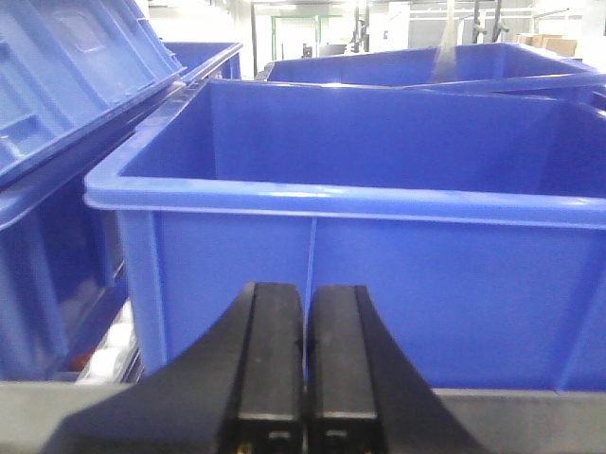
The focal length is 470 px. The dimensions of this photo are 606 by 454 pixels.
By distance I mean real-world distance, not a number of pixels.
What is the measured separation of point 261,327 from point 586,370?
35.5 cm

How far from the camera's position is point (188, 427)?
0.198 ft

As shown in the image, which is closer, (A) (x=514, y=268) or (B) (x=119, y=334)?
(A) (x=514, y=268)

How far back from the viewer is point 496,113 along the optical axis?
0.60 m

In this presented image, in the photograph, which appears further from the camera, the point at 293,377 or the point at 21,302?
the point at 21,302

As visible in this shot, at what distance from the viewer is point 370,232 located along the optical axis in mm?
290

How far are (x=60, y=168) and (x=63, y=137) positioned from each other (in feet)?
0.08

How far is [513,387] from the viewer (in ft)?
1.20

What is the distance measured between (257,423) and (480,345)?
303mm

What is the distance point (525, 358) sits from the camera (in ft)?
1.11

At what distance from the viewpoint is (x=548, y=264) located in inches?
11.89

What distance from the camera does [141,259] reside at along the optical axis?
296 mm

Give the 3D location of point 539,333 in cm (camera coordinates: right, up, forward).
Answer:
(17.2, -8.9, 32.9)

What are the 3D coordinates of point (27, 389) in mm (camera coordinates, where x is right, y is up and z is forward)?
(-221, -153, 394)

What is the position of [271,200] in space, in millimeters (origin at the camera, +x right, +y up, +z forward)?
(-12, 3, 272)

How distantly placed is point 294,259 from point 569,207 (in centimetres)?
16.6

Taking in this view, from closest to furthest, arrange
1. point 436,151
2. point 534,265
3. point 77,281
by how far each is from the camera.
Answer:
point 534,265, point 77,281, point 436,151

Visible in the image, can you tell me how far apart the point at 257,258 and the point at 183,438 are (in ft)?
0.80

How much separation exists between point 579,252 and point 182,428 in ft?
1.01

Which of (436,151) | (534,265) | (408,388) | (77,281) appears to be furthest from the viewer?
(436,151)

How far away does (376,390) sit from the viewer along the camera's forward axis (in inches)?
3.19

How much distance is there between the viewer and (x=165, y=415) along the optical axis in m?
0.06

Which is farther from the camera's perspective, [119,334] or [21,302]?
[119,334]
